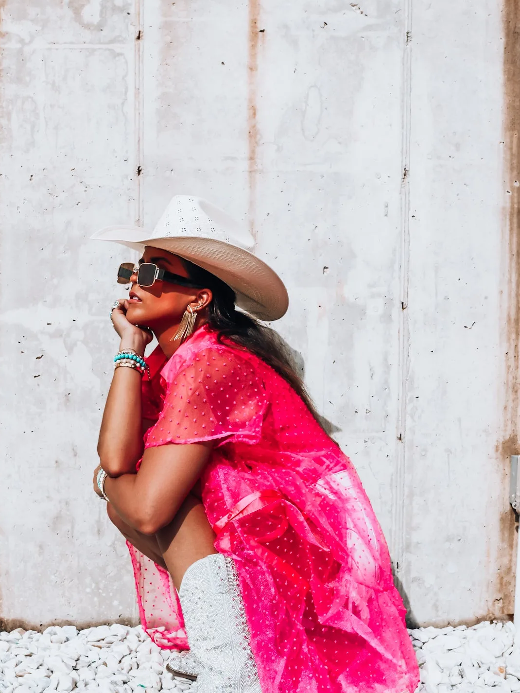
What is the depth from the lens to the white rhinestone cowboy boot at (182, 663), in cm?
277.9
